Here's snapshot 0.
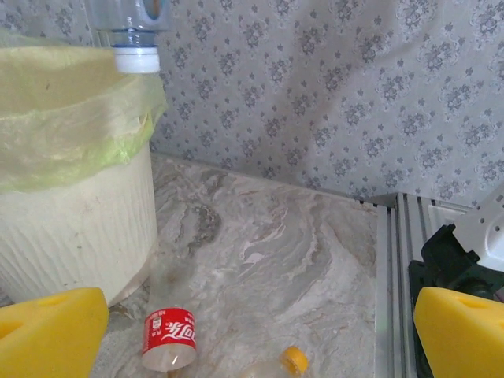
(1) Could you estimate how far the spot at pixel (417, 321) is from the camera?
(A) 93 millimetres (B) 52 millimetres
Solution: (A)
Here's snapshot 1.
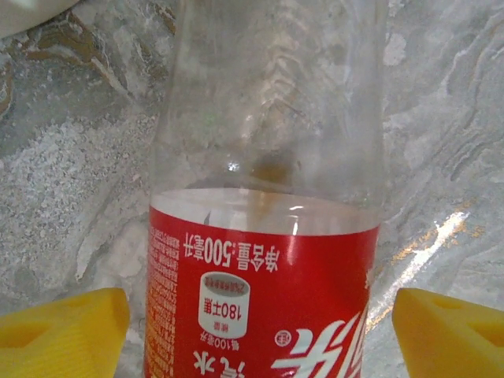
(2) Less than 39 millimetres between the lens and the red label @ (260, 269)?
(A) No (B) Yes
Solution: (A)
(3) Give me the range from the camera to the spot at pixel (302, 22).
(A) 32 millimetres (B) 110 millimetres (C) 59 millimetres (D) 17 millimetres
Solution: (B)
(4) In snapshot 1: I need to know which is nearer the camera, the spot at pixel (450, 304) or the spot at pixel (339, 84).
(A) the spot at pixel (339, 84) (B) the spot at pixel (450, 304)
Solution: (B)
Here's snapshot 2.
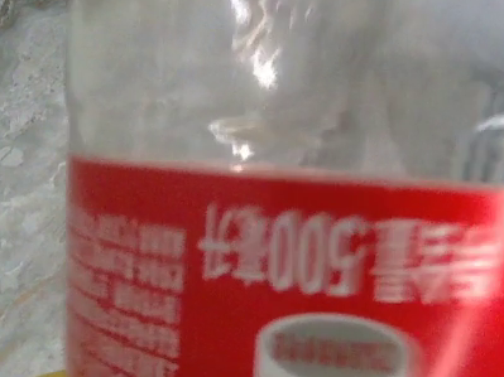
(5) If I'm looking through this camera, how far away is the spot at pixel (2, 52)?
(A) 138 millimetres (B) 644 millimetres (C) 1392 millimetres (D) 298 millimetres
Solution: (D)
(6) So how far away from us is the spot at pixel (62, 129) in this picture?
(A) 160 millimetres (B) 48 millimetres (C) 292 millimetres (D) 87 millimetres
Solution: (C)
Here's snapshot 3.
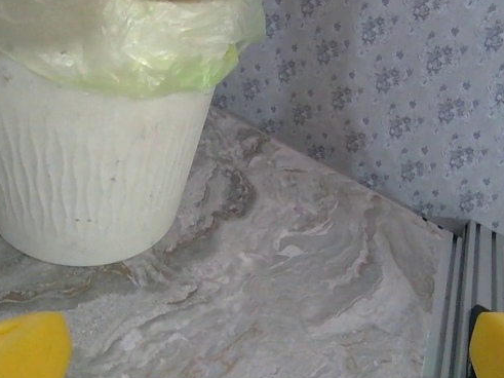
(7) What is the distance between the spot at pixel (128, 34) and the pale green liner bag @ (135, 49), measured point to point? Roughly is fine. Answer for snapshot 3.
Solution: 12 millimetres.
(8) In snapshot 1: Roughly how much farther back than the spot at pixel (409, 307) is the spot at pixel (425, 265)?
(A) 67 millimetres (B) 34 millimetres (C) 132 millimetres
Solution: (B)
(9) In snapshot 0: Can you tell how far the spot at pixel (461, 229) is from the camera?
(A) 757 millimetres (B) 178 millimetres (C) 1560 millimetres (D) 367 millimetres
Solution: (D)
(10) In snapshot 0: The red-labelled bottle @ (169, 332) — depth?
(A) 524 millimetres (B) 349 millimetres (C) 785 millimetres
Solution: (B)
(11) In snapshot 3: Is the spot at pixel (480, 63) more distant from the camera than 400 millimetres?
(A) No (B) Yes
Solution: (B)
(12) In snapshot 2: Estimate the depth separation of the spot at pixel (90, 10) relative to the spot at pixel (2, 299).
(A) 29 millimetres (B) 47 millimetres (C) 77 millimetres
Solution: (C)
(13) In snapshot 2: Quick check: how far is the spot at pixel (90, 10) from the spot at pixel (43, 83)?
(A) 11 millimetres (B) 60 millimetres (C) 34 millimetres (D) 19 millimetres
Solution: (B)
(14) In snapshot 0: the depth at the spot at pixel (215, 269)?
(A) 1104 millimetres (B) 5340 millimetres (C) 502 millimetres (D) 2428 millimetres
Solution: (C)
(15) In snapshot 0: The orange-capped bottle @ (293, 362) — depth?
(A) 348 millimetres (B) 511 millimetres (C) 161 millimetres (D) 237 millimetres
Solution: (A)
